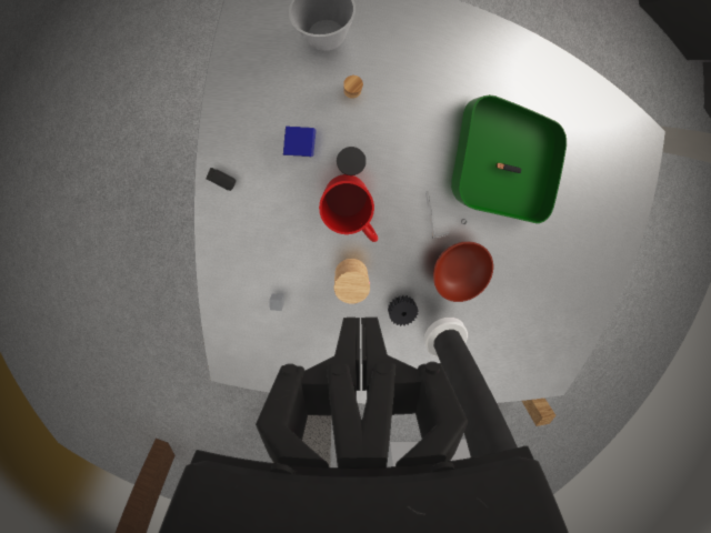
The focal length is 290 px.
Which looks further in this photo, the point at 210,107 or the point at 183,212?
the point at 183,212

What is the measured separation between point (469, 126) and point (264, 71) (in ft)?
1.069

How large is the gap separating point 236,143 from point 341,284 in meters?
0.284

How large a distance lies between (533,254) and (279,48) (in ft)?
1.937

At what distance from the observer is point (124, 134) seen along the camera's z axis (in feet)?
3.237

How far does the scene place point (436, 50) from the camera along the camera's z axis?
358mm

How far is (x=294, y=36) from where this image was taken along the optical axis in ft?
1.123

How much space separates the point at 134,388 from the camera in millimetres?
1631

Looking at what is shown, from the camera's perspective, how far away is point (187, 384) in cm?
159.3

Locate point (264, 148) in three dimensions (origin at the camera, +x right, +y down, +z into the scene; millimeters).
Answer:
(-142, -186, 413)

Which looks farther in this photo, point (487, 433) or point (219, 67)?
point (219, 67)

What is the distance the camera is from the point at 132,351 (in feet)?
4.872

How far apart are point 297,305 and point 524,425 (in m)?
2.517

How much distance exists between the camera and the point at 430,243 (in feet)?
1.598

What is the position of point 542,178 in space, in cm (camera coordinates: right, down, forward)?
(34.6, -16.3, 44.0)

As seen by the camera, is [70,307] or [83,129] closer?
[83,129]

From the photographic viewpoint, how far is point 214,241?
1.539 feet
